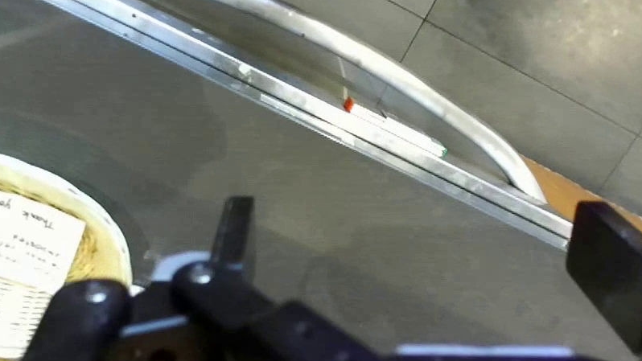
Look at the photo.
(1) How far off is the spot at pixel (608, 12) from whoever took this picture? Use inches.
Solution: approximately 54.1 inches
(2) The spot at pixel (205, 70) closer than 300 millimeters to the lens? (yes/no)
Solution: no
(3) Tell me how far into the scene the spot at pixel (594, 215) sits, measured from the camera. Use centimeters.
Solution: approximately 15.1 centimeters
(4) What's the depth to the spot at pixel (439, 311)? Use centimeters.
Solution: approximately 55.4 centimeters
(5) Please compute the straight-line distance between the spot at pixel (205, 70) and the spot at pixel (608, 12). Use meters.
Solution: approximately 1.220 meters
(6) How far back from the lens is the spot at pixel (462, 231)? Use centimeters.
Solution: approximately 52.7 centimeters
